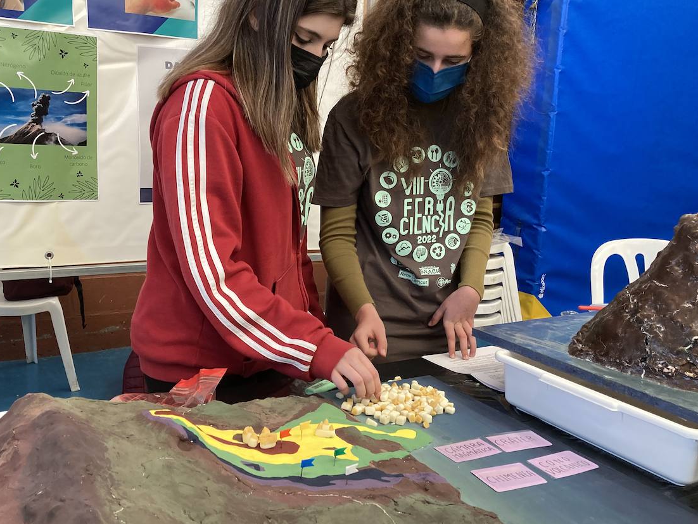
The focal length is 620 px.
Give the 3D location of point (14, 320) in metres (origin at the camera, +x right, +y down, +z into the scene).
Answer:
(-1.76, 0.31, 3.17)

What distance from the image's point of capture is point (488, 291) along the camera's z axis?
111 inches

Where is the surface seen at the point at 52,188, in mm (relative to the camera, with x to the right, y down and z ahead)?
(-1161, -288, 2384)

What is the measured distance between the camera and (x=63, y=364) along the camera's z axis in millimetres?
3130

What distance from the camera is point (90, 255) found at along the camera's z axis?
2.51 m

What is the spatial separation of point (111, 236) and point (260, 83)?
1618 millimetres

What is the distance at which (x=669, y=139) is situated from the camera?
369 cm

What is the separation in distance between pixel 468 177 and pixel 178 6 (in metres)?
1.57

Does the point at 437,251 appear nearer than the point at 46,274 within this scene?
Yes

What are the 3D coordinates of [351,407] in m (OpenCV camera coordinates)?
(0.00, 0.26, 1.11)

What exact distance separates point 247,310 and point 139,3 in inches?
72.9

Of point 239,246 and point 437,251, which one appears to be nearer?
point 239,246

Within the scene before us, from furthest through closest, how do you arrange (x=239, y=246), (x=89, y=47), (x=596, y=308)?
1. (x=89, y=47)
2. (x=596, y=308)
3. (x=239, y=246)

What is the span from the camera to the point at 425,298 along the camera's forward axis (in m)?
1.63

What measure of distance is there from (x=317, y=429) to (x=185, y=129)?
0.56 meters

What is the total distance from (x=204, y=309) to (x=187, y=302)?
0.10m

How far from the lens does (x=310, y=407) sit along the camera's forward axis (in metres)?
1.06

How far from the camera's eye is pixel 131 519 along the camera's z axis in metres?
0.60

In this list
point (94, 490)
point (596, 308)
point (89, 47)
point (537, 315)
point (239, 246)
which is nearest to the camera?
point (94, 490)

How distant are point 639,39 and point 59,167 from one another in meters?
3.01

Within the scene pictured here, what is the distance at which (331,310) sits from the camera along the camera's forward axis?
67.9 inches

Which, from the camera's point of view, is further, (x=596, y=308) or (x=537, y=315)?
(x=537, y=315)

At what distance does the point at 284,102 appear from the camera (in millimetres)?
1181
